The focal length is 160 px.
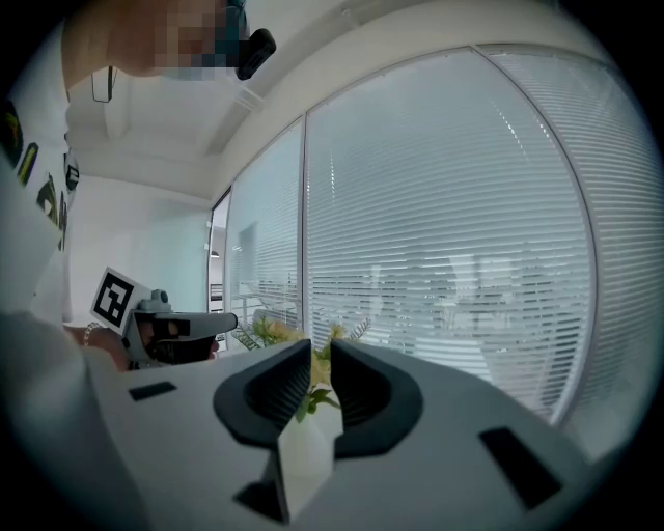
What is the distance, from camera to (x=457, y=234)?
382 millimetres

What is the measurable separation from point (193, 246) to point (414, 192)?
100.92 inches

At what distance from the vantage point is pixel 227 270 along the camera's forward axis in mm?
1323

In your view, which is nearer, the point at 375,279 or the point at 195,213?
the point at 375,279

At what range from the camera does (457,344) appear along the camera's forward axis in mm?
357

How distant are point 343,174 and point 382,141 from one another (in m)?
0.216

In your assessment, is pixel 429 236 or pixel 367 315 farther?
pixel 367 315

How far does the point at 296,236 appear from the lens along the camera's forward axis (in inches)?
30.63

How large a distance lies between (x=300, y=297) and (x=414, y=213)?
1.930ft

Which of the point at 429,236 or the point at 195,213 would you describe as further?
the point at 195,213

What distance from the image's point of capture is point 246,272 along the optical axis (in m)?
1.085

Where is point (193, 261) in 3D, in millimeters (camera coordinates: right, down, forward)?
(-1892, -11, 1793)

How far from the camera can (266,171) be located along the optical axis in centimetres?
103.2

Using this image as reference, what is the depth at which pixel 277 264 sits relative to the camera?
85.7 cm

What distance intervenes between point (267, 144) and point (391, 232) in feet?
4.169

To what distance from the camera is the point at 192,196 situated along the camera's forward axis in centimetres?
177.1

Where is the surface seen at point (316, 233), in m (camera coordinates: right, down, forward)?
(-0.056, -0.132, 0.708)
